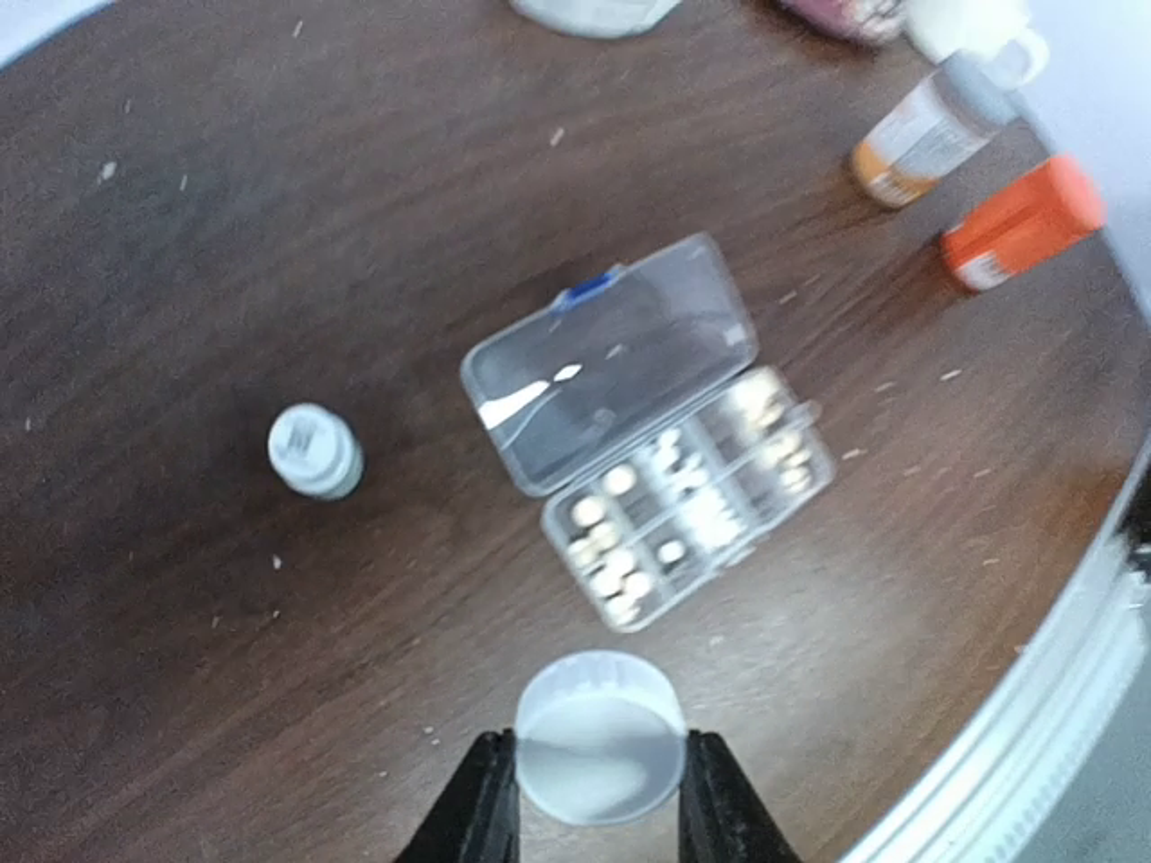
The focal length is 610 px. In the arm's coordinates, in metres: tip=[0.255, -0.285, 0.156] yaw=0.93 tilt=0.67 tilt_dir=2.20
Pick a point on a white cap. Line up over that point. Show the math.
White cap: pixel (601, 729)
Going straight down, the gripper lands at: (598, 763)
Error right in the picture ≈ -0.002 m
Error up in the picture ≈ 0.009 m
Picture right, in the arm's axes = (cos(yaw), sin(yaw)) = (cos(0.93), sin(0.93)) = (0.598, 0.802)
Picture up, in the arm's axes = (-sin(yaw), cos(yaw)) = (-0.802, 0.598)
Move = error right × picture right + error up × picture up = -0.002 × (0.598, 0.802) + 0.009 × (-0.802, 0.598) = (-0.008, 0.004) m
New position = tip + move = (0.255, -0.285) + (-0.008, 0.004) = (0.247, -0.281) m
Length of the move = √((-0.008)² + 0.004²) = 0.009 m
Lined up before moving (within 0.02 m)? 0.009 < 0.02, so yes
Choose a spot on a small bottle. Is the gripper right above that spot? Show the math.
Small bottle: pixel (954, 112)
Going straight down, the gripper lands at: (598, 763)
Error right in the picture ≈ 0.218 m
Error up in the picture ≈ 0.270 m
Picture right, in the arm's axes = (cos(yaw), sin(yaw)) = (cos(0.93), sin(0.93)) = (0.598, 0.802)
Picture up, in the arm's axes = (-sin(yaw), cos(yaw)) = (-0.802, 0.598)
Move = error right × picture right + error up × picture up = 0.218 × (0.598, 0.802) + 0.270 × (-0.802, 0.598) = (-0.086, 0.336) m
New position = tip + move = (0.255, -0.285) + (-0.086, 0.336) = (0.169, 0.051) m
Length of the move = √((-0.086)² + 0.336²) = 0.347 m
Lined up (within 0.02 m)? 0.347 ≥ 0.02, so no
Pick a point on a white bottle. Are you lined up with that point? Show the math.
White bottle: pixel (313, 448)
Going straight down, the gripper lands at: (598, 763)
Error right in the picture ≈ -0.075 m
Error up in the picture ≈ 0.072 m
Picture right, in the arm's axes = (cos(yaw), sin(yaw)) = (cos(0.93), sin(0.93)) = (0.598, 0.802)
Picture up, in the arm's axes = (-sin(yaw), cos(yaw)) = (-0.802, 0.598)
Move = error right × picture right + error up × picture up = -0.075 × (0.598, 0.802) + 0.072 × (-0.802, 0.598) = (-0.103, -0.017) m
New position = tip + move = (0.255, -0.285) + (-0.103, -0.017) = (0.152, -0.302) m
Length of the move = √((-0.103)² + (-0.017)²) = 0.104 m
Lined up (within 0.02 m)? 0.104 ≥ 0.02, so no
